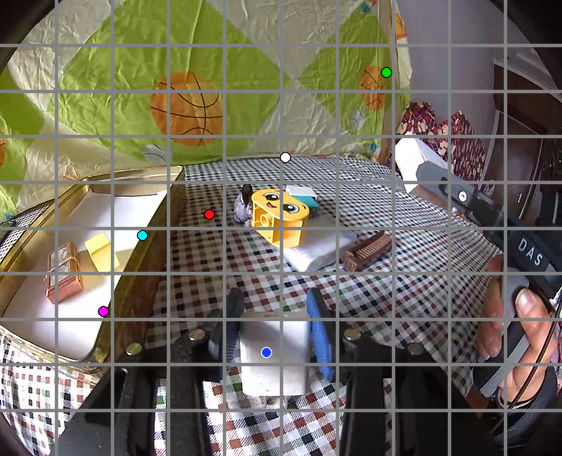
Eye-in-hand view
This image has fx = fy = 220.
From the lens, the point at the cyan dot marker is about 14.1 centimetres away.
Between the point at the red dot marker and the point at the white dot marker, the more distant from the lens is the point at the white dot marker.
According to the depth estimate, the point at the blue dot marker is 9.7 centimetres from the camera.
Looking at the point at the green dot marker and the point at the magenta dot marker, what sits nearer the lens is the point at the magenta dot marker.
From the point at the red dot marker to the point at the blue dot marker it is 21.7 centimetres.
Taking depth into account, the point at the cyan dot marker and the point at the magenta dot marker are 7.5 centimetres apart.
